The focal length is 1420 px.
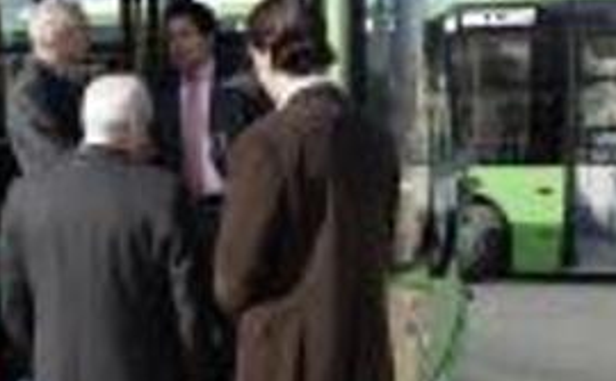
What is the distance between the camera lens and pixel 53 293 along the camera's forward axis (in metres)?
4.39

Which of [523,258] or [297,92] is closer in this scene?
[297,92]

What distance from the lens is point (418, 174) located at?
5808mm

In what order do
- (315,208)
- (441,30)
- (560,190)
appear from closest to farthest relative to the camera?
(315,208), (441,30), (560,190)

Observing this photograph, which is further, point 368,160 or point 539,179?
point 539,179

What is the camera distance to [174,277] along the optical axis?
433 centimetres

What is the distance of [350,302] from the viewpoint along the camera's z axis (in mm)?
4259

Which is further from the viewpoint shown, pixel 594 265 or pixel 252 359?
pixel 594 265

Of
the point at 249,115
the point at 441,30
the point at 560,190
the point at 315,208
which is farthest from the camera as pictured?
the point at 560,190

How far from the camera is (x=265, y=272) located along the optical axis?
166 inches

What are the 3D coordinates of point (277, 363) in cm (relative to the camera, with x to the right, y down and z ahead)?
(-9, 52, 427)

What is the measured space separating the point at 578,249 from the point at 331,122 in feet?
33.2

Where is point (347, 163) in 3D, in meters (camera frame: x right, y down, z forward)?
(0.12, -0.08, 4.21)

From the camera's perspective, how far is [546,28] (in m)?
13.9

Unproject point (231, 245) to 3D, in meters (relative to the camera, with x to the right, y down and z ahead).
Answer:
(-0.23, 0.16, 4.22)

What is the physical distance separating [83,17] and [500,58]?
9.28m

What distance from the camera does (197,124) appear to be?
529 cm

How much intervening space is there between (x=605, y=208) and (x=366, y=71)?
908 centimetres

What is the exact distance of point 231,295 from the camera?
4.27 m

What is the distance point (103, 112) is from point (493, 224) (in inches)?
390

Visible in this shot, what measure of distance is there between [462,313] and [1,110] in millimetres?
2463

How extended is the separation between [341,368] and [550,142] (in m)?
9.85

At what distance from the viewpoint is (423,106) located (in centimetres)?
594
